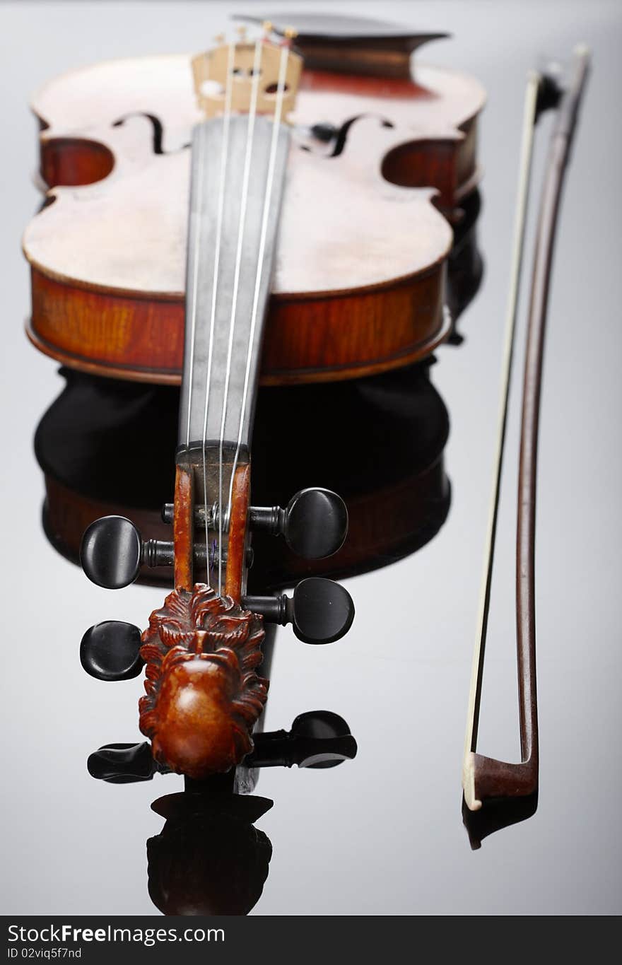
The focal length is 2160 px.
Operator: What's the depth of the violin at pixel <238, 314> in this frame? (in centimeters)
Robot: About 70.9 cm.
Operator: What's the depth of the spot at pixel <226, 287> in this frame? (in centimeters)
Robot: About 72.4 cm.
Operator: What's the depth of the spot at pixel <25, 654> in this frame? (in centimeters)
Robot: About 66.2 cm.
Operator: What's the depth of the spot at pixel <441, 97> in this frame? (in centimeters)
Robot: About 98.8 cm.
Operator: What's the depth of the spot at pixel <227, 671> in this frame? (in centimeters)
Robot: About 58.2 cm.
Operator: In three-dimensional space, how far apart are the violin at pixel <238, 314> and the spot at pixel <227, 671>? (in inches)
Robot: Around 6.5 in.
